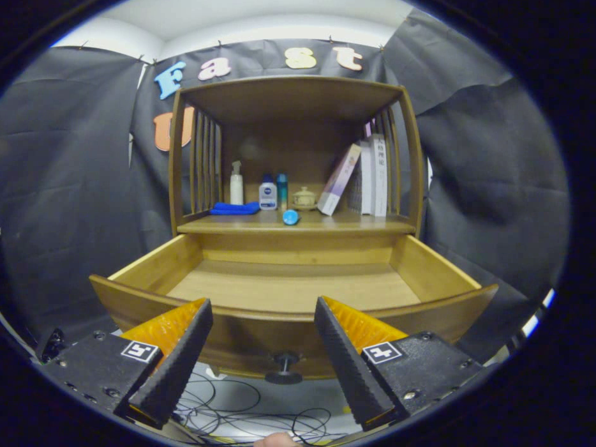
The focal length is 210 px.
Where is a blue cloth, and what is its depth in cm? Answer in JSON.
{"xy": [224, 209], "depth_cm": 60.7}
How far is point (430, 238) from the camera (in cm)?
79.1
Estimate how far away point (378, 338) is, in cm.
7.8
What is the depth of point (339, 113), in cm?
54.2
